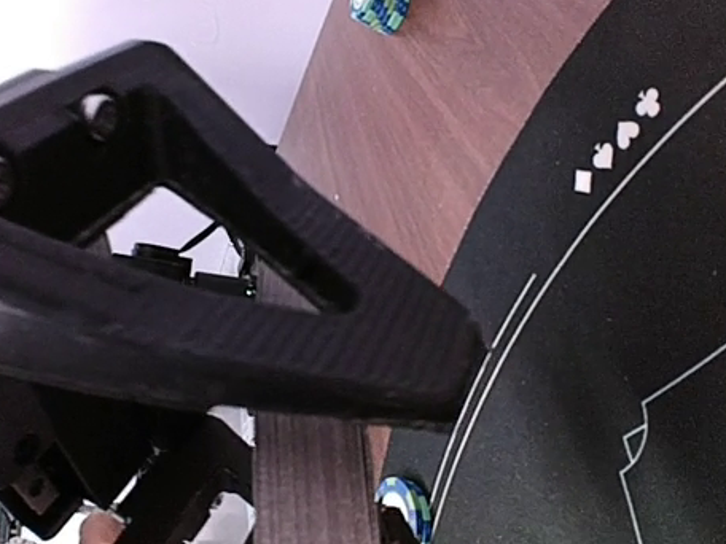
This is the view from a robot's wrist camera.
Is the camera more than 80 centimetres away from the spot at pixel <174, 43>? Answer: no
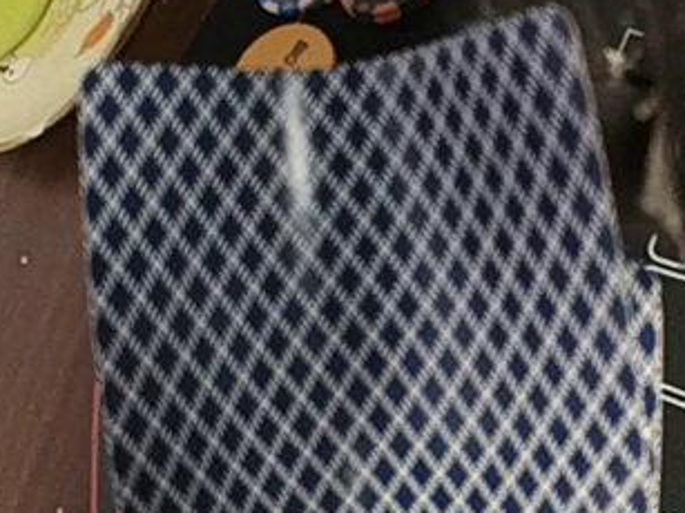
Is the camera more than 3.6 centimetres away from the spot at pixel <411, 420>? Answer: yes
